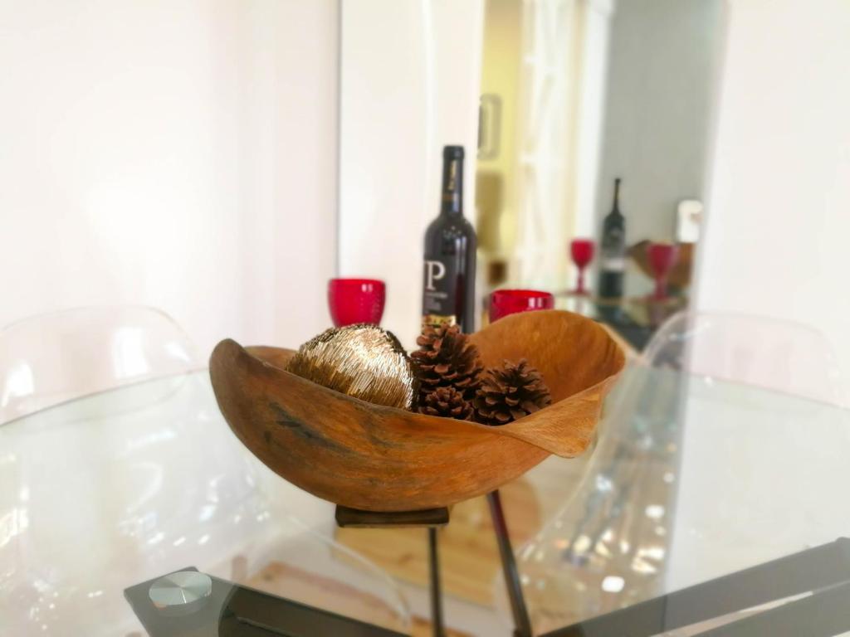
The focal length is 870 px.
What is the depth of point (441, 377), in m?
0.868
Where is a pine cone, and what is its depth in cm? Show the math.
Location: (510, 394)
Edge pixels: (475, 410), (542, 379)
Size in the image = sqrt((542 - 475)^2 + (410 - 379)^2) = 74 px
Physical size ≈ 7.3 cm
Depth = focal length * physical size / size in the image = 870 * 7.3 / 74 = 85.8 cm
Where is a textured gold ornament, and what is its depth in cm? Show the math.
Location: (359, 364)
Edge pixels: (298, 349), (416, 381)
Size in the image = sqrt((416 - 298)^2 + (381 - 349)^2) = 122 px
Physical size ≈ 11.5 cm
Depth = focal length * physical size / size in the image = 870 * 11.5 / 122 = 82.0 cm
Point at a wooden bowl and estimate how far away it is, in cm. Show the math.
Location: (407, 439)
Edge pixels: (241, 439), (604, 395)
Size in the image = sqrt((604 - 241)^2 + (439 - 395)^2) = 366 px
Physical size ≈ 31.2 cm
Depth = focal length * physical size / size in the image = 870 * 31.2 / 366 = 74.2 cm
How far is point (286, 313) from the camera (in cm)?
177.3
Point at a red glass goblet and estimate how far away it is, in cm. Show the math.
Location: (518, 303)
Edge pixels: (490, 306), (554, 297)
Size in the image = sqrt((554 - 490)^2 + (306 - 297)^2) = 65 px
Physical size ≈ 8.2 cm
Depth = focal length * physical size / size in the image = 870 * 8.2 / 65 = 109.8 cm
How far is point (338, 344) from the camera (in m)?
0.814
